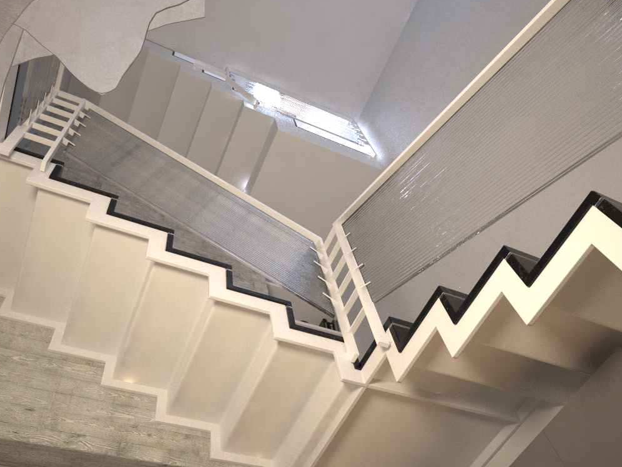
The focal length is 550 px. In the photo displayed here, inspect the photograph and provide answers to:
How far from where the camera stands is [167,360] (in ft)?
9.32

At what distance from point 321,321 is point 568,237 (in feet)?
11.7

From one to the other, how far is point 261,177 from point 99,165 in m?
2.15

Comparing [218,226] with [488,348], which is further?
[218,226]

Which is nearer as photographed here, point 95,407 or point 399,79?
point 95,407

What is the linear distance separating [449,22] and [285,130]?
1.64 meters

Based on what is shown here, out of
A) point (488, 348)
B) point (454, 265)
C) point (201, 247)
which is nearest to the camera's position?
point (488, 348)

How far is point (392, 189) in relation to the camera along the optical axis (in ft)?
8.39

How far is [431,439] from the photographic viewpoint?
2680mm

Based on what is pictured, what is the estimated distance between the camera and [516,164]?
179 centimetres

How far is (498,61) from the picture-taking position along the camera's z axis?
6.78 ft

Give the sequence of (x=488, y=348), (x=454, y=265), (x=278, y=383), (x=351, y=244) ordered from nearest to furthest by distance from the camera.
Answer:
(x=488, y=348) < (x=278, y=383) < (x=351, y=244) < (x=454, y=265)

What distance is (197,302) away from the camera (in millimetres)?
2689

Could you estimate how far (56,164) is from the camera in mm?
2771

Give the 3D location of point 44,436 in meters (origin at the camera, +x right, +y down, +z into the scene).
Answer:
(-1.19, 0.91, 2.43)

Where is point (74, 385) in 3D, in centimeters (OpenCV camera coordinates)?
(-119, 76, 274)

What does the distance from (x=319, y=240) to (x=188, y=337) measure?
94 cm

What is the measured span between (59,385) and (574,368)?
7.68 ft

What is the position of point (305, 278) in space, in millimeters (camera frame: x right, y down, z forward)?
(-27, 228, 2798)

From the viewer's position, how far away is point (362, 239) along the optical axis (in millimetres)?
2687

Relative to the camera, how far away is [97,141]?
3096 mm

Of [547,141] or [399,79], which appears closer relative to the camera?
[547,141]

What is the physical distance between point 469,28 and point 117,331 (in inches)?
134
